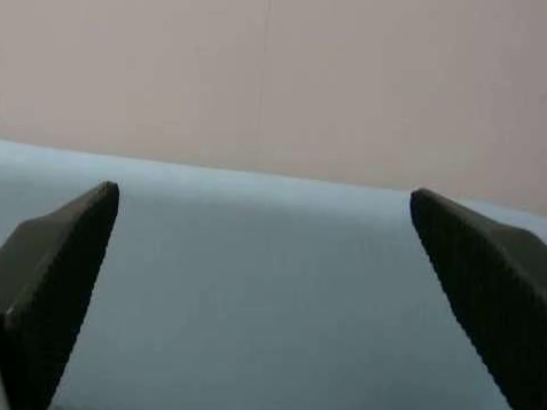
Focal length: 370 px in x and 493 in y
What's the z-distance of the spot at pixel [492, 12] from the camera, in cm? 52.2 cm.
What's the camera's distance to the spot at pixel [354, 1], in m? 0.521 m.
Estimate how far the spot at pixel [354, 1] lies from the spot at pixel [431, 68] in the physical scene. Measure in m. 0.130 m.
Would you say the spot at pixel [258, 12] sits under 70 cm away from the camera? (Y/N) Y.
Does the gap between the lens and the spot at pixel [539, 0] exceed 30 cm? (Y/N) Y.
